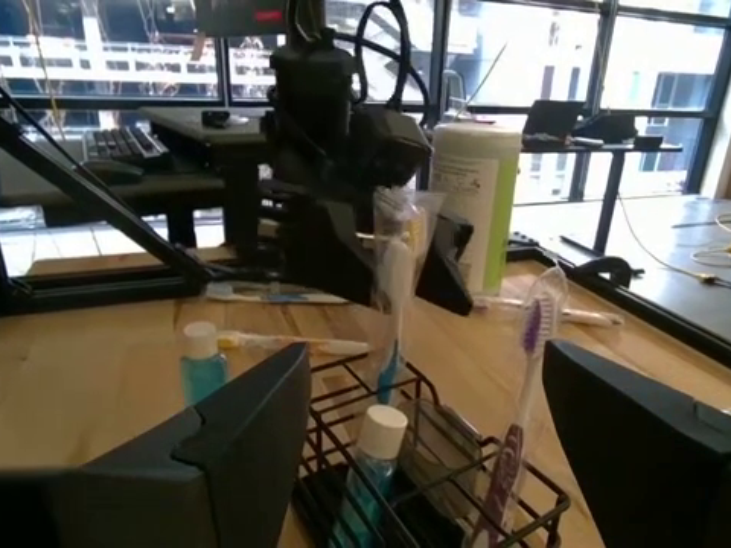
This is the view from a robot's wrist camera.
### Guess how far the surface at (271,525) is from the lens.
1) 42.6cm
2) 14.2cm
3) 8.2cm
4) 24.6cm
3

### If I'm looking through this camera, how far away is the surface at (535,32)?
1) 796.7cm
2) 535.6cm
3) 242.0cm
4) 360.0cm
4

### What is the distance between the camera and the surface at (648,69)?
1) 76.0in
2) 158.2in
2

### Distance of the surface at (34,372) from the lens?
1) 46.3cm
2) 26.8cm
1

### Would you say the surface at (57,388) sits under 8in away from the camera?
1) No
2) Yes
1

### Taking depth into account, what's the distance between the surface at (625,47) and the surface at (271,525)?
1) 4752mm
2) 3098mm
1

